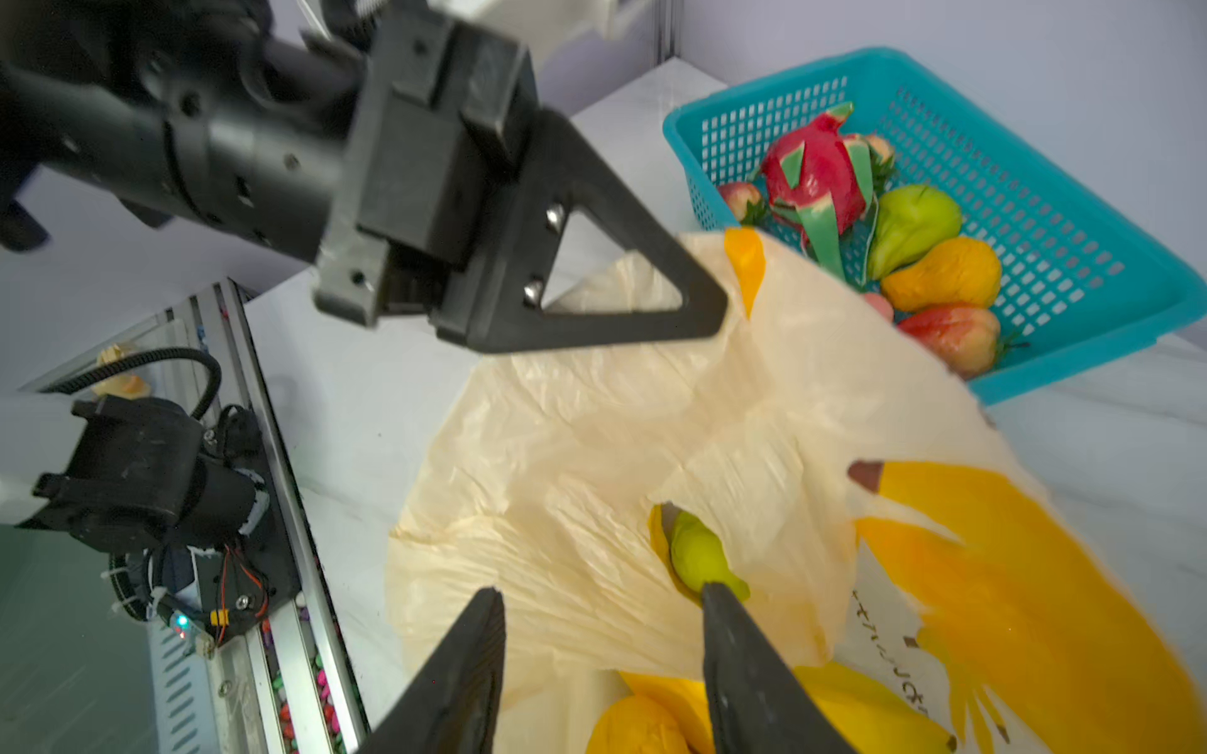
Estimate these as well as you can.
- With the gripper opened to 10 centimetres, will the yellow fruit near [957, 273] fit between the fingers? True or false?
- True
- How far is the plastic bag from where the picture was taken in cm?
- Measured from the camera, the plastic bag is 15.3 centimetres away.
